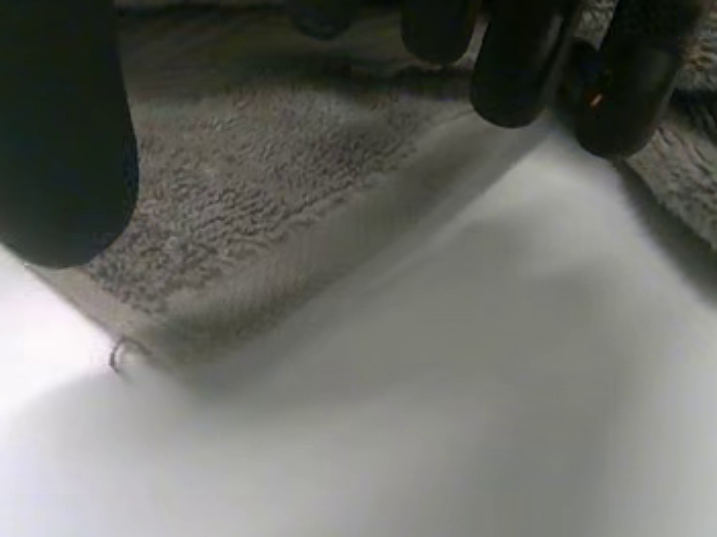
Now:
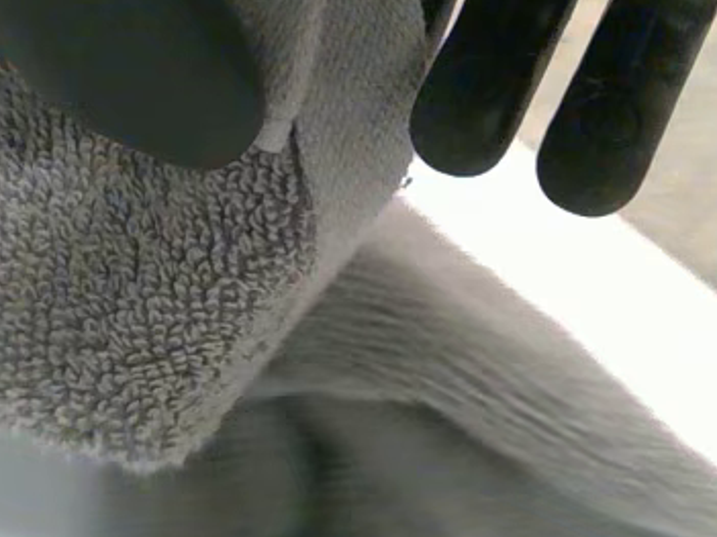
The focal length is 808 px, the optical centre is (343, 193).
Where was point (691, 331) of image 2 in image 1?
out of view
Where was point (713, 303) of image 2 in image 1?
out of view
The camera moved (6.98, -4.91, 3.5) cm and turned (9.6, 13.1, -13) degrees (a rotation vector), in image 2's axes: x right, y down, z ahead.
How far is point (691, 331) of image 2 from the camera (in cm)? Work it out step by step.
Same point in image 1: out of view, so can't triangulate
Depth: about 54.6 cm
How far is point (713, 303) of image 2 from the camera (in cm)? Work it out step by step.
Same point in image 1: out of view, so can't triangulate
Depth: about 62.5 cm
